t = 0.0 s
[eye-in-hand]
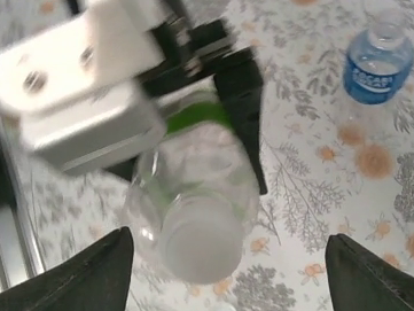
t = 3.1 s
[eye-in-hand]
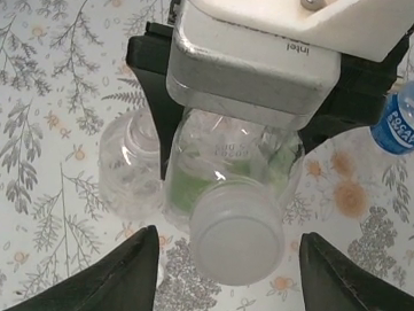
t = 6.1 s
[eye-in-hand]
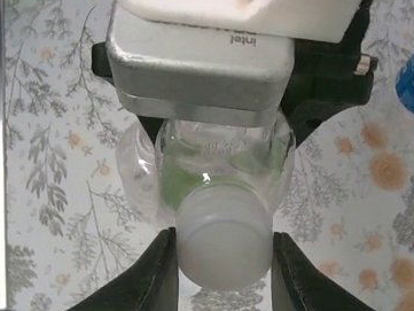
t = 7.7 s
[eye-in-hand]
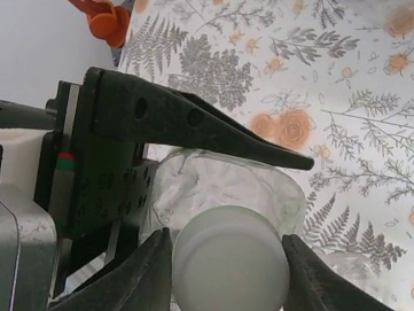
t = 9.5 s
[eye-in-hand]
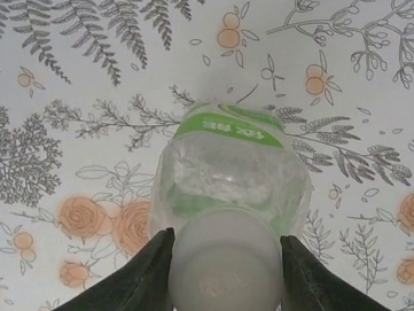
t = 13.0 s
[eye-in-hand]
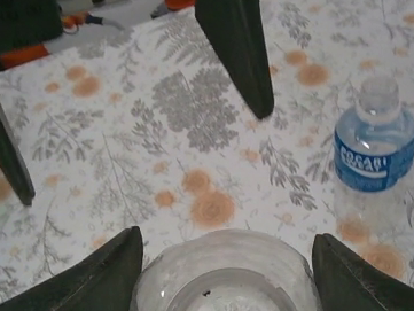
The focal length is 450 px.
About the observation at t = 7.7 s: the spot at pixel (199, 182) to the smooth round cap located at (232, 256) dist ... 0.05 meters
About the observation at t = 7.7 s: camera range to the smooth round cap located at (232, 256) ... 0.13 meters
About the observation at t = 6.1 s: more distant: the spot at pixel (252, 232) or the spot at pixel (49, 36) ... the spot at pixel (49, 36)
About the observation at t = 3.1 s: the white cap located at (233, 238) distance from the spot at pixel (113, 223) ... 0.30 meters
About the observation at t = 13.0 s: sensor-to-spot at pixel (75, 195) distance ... 0.52 meters
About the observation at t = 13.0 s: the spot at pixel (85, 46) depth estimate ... 0.70 meters
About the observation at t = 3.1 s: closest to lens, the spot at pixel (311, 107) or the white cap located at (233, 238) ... the spot at pixel (311, 107)
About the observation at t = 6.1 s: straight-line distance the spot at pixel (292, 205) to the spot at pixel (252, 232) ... 0.32 meters
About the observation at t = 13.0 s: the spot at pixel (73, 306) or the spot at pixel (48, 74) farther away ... the spot at pixel (48, 74)
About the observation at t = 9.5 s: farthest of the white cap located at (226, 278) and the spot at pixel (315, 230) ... the spot at pixel (315, 230)
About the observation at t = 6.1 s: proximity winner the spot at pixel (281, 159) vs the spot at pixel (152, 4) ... the spot at pixel (152, 4)
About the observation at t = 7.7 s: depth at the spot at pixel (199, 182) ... 0.18 meters
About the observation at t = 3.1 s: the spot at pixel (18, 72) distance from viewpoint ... 0.45 meters
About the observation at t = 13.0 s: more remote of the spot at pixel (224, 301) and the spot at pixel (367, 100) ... the spot at pixel (367, 100)
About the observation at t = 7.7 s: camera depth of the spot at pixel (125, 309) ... 0.08 meters
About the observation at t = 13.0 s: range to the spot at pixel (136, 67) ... 0.64 meters
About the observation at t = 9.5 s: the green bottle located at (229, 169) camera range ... 0.17 meters
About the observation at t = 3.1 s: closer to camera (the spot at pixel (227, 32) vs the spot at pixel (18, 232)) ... the spot at pixel (227, 32)
